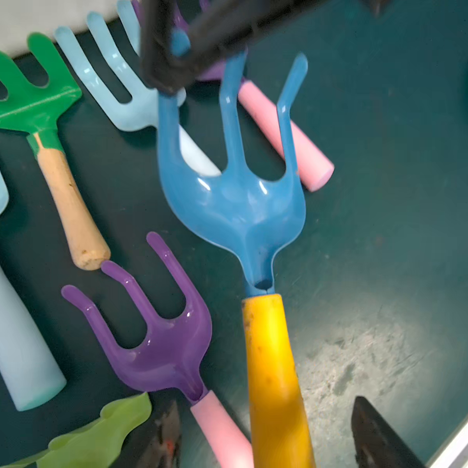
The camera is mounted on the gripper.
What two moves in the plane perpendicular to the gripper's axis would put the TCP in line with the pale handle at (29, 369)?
left 14.2 cm / down 4.4 cm
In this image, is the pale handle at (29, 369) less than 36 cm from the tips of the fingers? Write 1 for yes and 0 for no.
1
